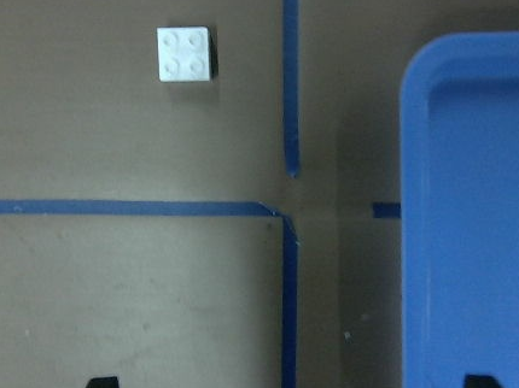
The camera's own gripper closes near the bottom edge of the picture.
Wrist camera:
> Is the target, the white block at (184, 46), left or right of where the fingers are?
Going by the photo, left.
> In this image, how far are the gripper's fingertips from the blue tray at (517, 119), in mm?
It measures 286 mm.
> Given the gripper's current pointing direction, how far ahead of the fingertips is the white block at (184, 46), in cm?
20.8 cm more.
